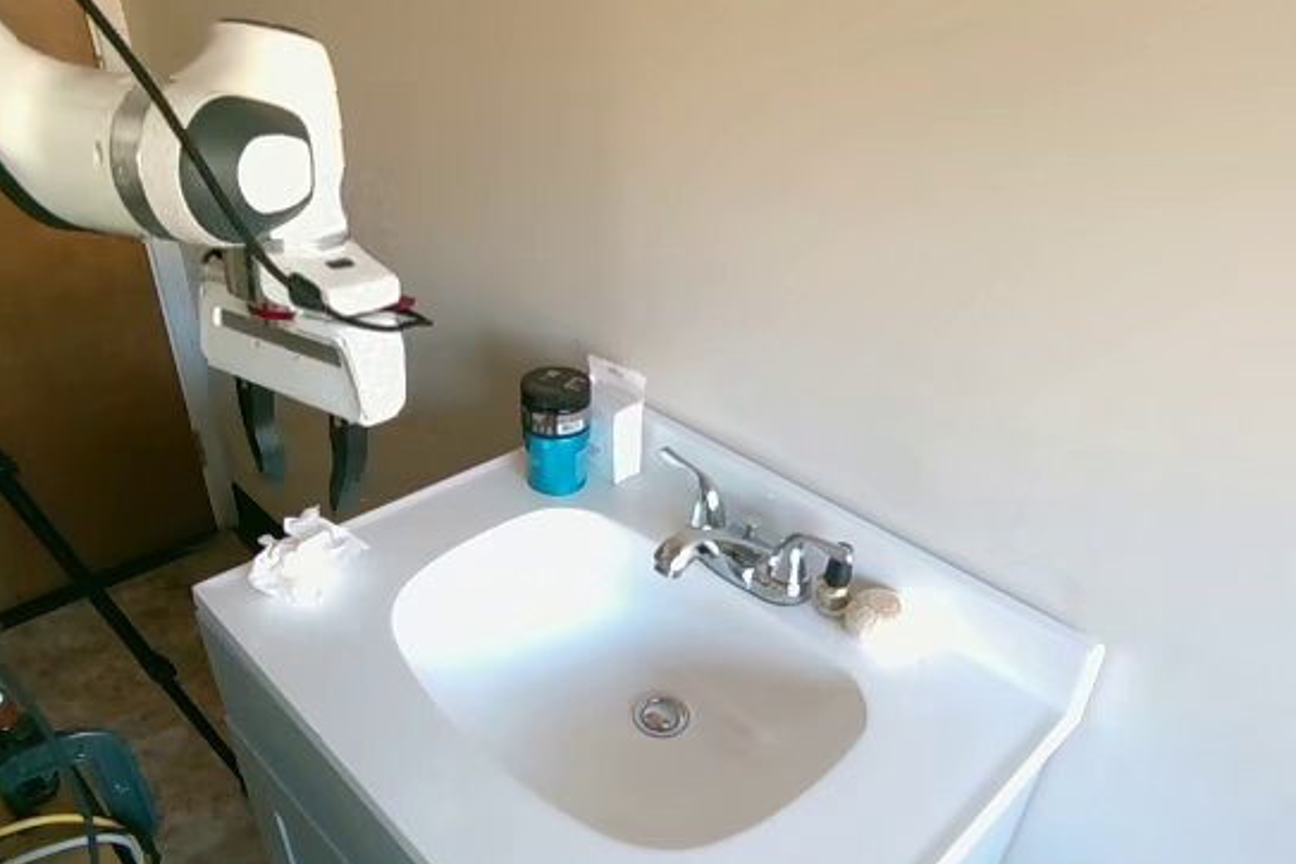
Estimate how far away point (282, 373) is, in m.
0.70
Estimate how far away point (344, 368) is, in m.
0.66
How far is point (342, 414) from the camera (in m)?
0.69
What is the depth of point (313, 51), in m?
0.61
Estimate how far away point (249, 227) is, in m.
0.56
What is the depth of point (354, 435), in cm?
70.5
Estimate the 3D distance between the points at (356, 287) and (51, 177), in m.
0.18
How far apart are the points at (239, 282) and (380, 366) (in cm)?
11.3
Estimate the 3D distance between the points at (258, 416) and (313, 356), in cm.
11.0
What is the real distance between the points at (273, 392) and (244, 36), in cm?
27.1
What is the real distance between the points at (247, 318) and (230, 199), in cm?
18.1
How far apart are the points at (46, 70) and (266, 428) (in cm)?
29.1
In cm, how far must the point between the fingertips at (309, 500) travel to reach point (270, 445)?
5.5
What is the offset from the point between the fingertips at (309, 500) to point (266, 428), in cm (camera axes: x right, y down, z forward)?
-3.2, -5.8, -1.0
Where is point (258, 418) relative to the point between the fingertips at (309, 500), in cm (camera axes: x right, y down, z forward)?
-3.5, -6.5, -1.7
